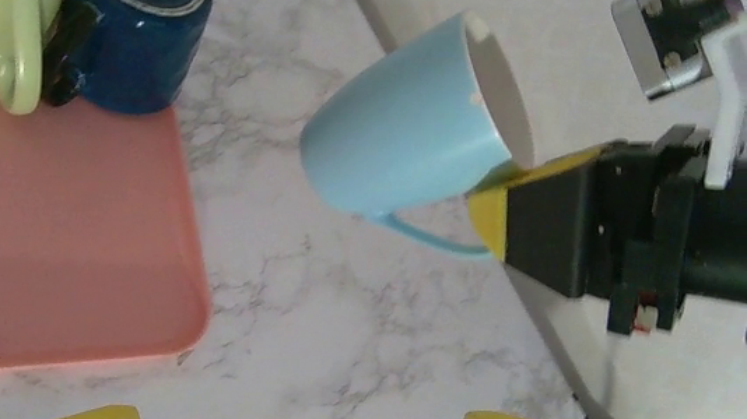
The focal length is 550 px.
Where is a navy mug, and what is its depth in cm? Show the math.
Position in the image: (121, 52)
Edges: (61, 6), (197, 45)
Size in the image = √((197 − 61)² + (45 − 6)²) = 141 px
Physical size ≈ 8.0 cm
Depth = focal length × physical size / size in the image = 550 × 8.0 / 141 = 31.2 cm
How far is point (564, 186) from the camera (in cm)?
22.4
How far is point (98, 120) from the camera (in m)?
0.37
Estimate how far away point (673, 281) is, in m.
0.20
